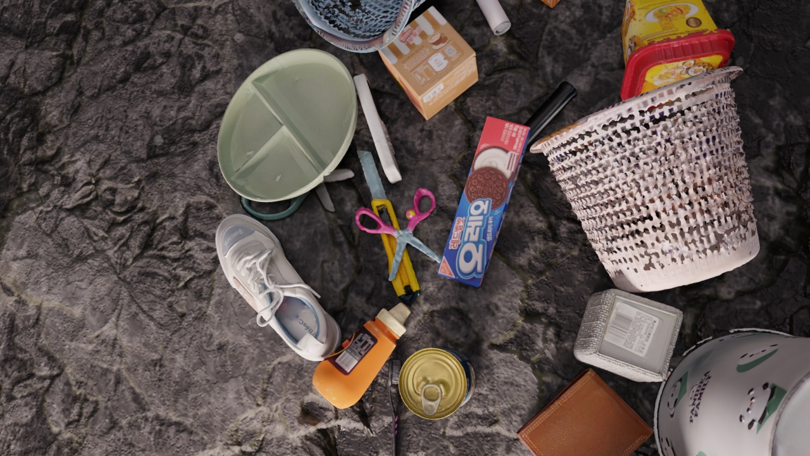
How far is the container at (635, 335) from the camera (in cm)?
64.7
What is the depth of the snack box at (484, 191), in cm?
72.3
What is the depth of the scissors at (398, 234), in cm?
76.0
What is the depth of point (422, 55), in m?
0.74
